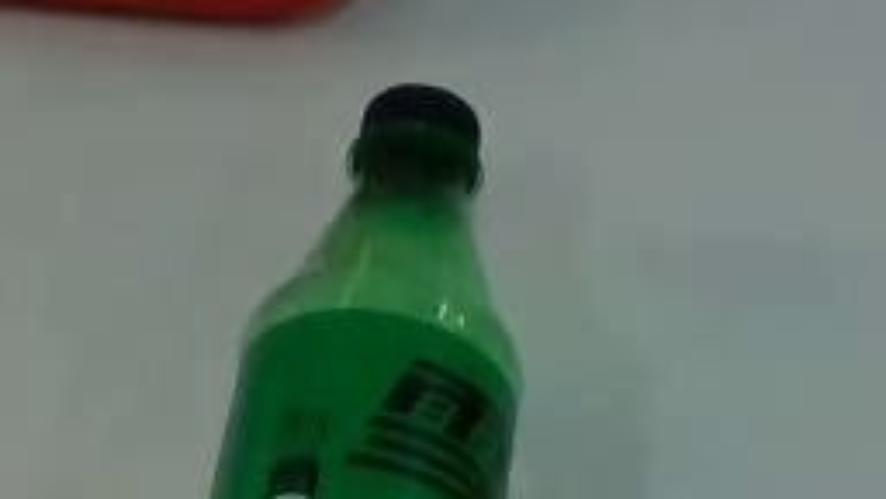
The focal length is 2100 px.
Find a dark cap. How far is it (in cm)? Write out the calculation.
Location: (420, 129)
Edge pixels: (362, 126), (478, 141)
Size in pixels = √((478 - 362)² + (141 - 126)²) = 117 px
True size ≈ 2.7 cm
Distance = focal length × true size / size in pixels = 2100 × 2.7 / 117 = 48.5 cm
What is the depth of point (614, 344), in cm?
49.8
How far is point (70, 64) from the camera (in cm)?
56.1
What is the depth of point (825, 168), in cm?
53.4
